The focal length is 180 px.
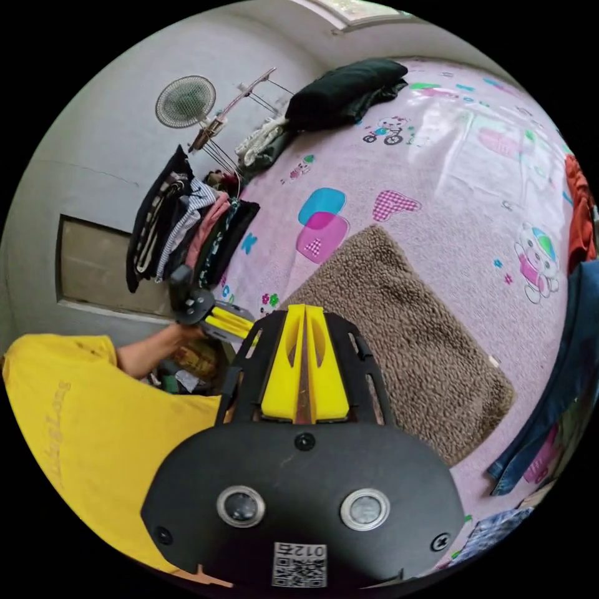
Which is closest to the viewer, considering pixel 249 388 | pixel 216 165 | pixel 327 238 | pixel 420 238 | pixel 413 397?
pixel 249 388

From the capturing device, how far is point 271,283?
499 millimetres

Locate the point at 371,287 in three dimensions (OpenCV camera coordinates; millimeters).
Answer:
(100, -26, 235)

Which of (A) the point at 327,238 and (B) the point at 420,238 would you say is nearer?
(B) the point at 420,238

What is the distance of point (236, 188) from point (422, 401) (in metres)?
1.145

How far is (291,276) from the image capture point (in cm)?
45.5

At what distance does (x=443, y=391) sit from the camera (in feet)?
0.478

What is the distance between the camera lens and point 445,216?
232mm

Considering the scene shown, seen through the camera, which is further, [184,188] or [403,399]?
[184,188]

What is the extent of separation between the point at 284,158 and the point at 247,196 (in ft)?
0.874

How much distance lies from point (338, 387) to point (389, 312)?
0.186 m

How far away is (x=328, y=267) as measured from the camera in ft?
0.899

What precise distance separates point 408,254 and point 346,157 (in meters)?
0.385

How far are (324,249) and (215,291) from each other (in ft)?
1.801

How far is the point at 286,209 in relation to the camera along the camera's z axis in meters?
0.537

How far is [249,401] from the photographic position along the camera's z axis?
0.061m

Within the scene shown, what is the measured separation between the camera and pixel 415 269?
0.858 ft

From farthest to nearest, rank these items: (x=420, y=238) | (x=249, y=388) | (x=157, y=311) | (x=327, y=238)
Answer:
(x=157, y=311) → (x=327, y=238) → (x=420, y=238) → (x=249, y=388)

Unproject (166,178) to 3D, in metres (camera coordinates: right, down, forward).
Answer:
(-0.440, -0.417, 0.381)

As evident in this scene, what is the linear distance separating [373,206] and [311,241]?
17.6 cm

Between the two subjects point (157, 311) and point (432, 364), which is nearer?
point (432, 364)

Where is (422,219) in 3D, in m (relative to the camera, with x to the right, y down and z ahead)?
(0.231, -0.161, 0.261)

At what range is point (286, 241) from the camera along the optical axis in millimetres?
498
